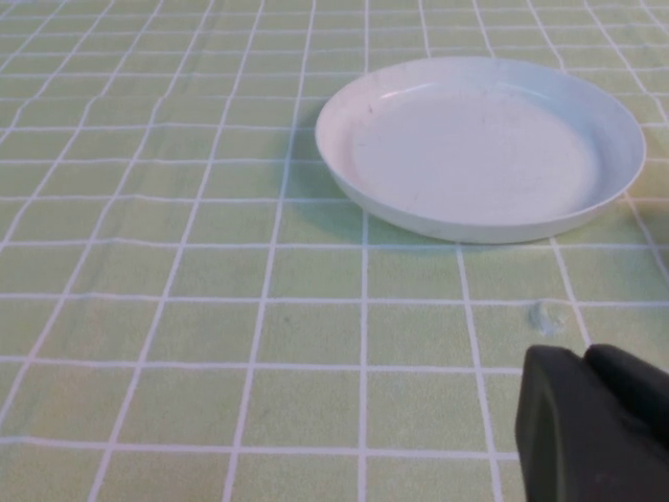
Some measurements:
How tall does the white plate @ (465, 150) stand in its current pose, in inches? 0.7
